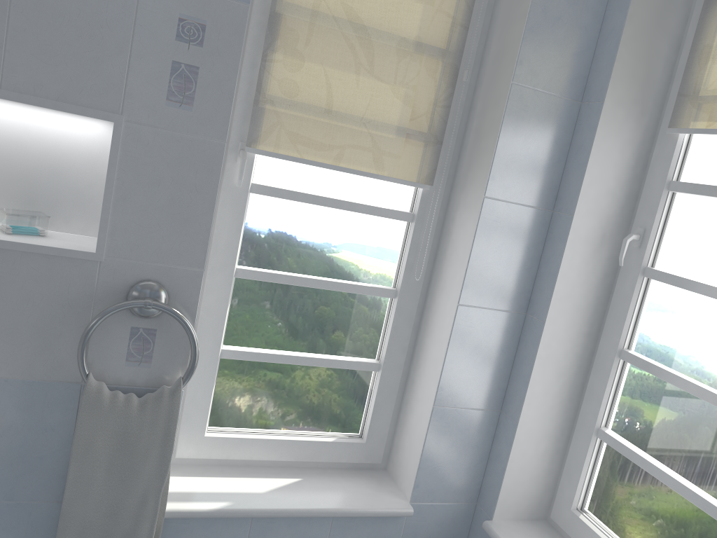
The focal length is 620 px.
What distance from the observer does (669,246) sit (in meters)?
1.75

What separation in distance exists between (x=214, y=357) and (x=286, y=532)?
0.57 meters

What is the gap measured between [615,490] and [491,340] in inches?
21.9

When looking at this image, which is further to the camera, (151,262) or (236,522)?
(236,522)

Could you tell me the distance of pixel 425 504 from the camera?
2.01 m

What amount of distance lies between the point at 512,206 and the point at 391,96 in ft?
1.61

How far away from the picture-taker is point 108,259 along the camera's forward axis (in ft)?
5.02

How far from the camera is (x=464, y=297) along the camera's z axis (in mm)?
1889

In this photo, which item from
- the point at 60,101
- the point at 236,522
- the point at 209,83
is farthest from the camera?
the point at 236,522

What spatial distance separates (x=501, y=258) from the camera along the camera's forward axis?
1901 millimetres

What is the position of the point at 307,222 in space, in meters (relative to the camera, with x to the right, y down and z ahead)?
(-0.15, -0.14, 1.89)

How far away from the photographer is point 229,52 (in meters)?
1.51

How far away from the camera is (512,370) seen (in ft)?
6.57

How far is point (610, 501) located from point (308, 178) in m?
1.31

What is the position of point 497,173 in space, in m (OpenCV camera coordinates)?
(0.41, -0.28, 1.83)

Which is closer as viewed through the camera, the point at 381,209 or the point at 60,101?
the point at 60,101

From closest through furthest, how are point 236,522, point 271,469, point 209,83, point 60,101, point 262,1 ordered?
point 60,101, point 209,83, point 262,1, point 236,522, point 271,469

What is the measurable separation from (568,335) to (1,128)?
1.69m

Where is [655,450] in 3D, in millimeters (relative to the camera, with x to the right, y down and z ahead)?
(815, 498, 1703)

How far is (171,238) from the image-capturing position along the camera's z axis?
157cm

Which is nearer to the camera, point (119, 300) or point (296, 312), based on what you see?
point (119, 300)

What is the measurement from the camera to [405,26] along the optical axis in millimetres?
1816

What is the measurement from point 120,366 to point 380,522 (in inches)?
37.6
